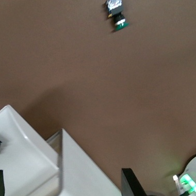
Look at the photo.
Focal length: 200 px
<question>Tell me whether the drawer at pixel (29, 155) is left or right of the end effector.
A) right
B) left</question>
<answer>B</answer>
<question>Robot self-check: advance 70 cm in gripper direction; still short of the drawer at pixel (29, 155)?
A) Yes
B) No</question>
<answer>B</answer>
